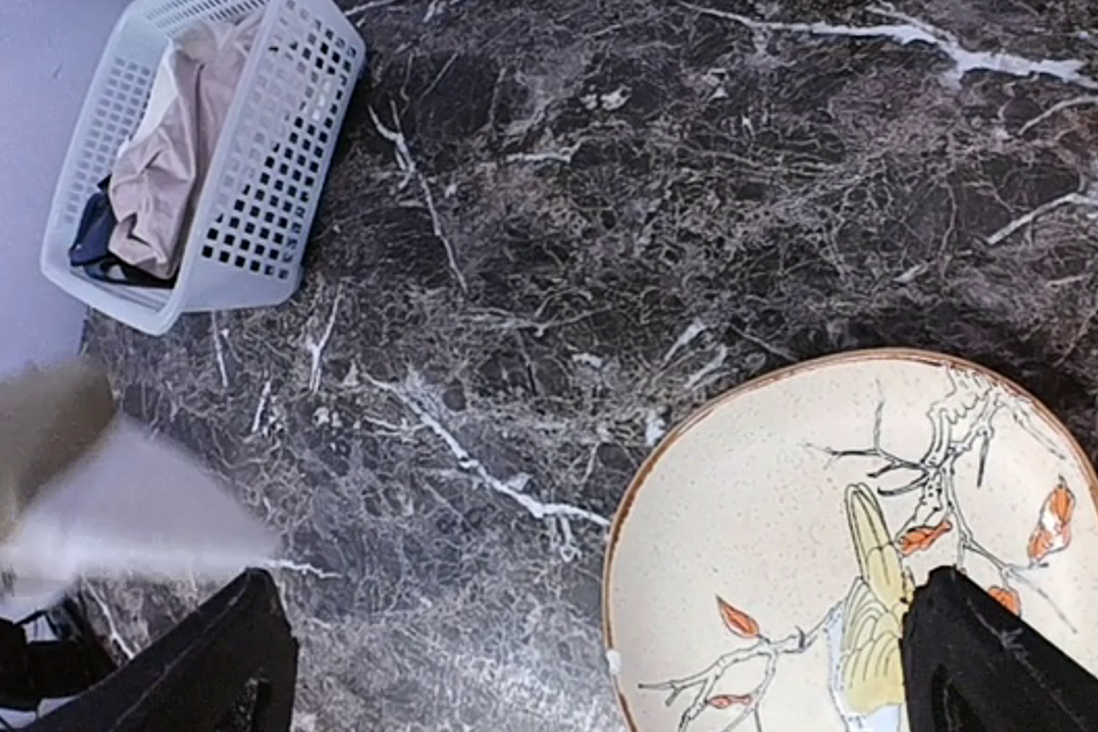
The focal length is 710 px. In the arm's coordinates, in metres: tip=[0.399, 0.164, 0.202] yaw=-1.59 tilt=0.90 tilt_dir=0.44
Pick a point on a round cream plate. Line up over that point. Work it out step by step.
Round cream plate: pixel (778, 495)
Where the gripper would land: (835, 564)
Offset right in the picture ≈ -0.022 m
Offset up in the picture ≈ 0.028 m
Picture right, in the arm's axes = (cos(yaw), sin(yaw)) = (cos(-1.59), sin(-1.59)) = (-0.019, -1.000)
Picture up, in the arm's axes = (-sin(yaw), cos(yaw)) = (1.000, -0.019)
Move = offset right × picture right + offset up × picture up = -0.022 × (-0.019, -1.000) + 0.028 × (1.000, -0.019) = (0.028, 0.021) m
Target = tip + move = (0.399, 0.164) + (0.028, 0.021) = (0.427, 0.185) m
Distance to move = √(0.028² + 0.021²) = 0.035 m
Lined up to begin with (within 0.02 m)? 0.035 ≥ 0.02, so no
